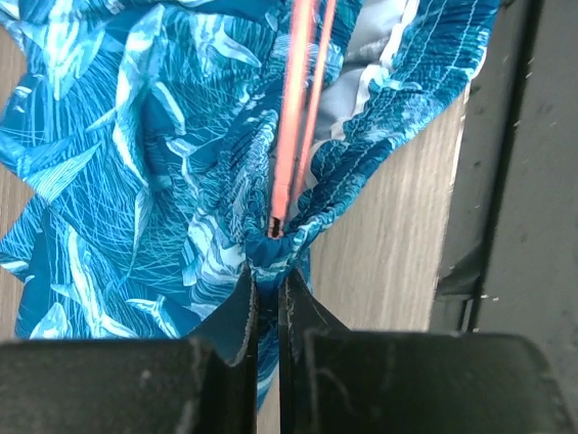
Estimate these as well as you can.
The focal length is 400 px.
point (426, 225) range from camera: 26 cm
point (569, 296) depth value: 24 cm
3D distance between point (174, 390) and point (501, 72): 29 cm
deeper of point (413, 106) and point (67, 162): Point (67, 162)
